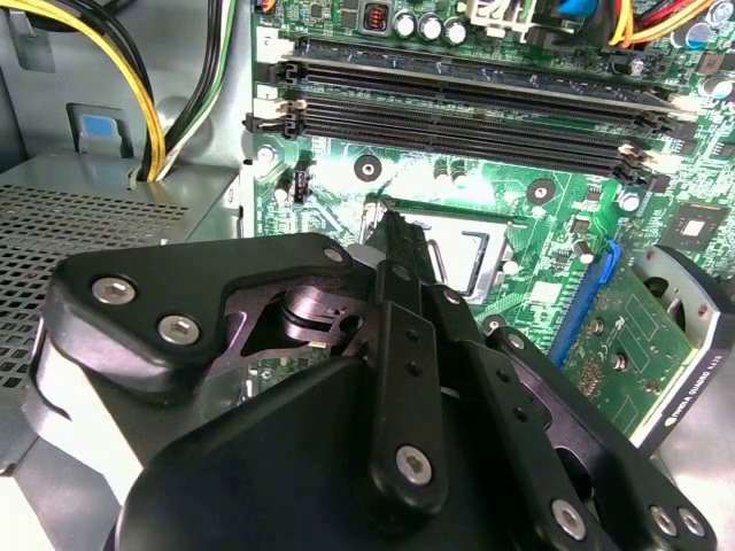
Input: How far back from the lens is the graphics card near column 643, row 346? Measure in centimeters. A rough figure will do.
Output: roughly 17 centimeters
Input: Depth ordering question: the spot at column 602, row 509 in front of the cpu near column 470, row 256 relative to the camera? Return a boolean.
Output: true
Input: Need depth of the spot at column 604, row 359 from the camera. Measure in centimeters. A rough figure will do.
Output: roughly 20 centimeters
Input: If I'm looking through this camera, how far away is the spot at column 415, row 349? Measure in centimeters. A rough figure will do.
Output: roughly 9 centimeters
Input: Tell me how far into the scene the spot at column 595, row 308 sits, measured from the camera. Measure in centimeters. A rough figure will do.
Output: roughly 21 centimeters
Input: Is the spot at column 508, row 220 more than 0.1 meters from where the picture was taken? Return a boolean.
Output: true
